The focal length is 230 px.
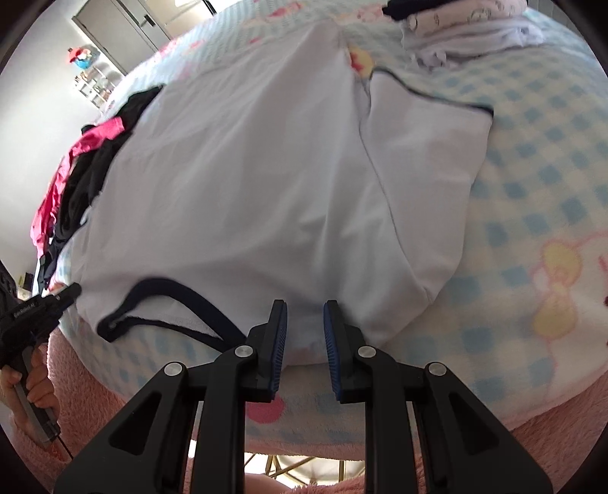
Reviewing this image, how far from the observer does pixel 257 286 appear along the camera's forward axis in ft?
0.376

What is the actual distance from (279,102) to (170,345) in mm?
194

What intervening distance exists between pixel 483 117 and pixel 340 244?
146 millimetres

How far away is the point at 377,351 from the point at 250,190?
10.6 cm

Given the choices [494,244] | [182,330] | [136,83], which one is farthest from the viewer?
[136,83]

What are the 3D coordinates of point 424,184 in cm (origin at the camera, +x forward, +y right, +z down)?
(10.0, 5.9, -3.1)

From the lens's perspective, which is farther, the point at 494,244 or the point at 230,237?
the point at 230,237

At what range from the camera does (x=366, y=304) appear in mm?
95

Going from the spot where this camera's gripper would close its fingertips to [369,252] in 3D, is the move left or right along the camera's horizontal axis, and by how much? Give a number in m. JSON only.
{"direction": "right", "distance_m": 0.028}

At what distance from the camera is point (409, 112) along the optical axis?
12.0cm

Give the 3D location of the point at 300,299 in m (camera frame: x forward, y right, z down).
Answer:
(0.107, -0.001, 0.023)

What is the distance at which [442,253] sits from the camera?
0.091 metres

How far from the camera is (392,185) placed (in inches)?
4.11

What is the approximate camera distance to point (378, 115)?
0.120 m

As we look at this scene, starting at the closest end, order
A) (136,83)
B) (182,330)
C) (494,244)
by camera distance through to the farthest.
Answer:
(494,244) → (182,330) → (136,83)

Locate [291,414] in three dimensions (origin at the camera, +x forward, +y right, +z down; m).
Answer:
(0.095, -0.006, 0.083)

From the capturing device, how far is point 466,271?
3.53 inches

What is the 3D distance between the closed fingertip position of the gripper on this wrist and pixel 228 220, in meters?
0.069

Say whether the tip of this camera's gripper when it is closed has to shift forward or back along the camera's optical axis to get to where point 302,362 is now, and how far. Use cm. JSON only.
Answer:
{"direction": "back", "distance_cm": 2.7}

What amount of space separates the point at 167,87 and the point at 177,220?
50.8 cm

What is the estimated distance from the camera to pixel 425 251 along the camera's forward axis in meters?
0.092

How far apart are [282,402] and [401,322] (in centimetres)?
7.0

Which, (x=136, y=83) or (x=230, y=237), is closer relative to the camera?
(x=230, y=237)

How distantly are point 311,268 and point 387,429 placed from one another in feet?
0.255

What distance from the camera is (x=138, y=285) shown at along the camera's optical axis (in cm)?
14.4

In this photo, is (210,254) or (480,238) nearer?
(480,238)

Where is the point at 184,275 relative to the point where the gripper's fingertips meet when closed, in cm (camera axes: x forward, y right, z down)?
(0.3, -7.5, -2.0)
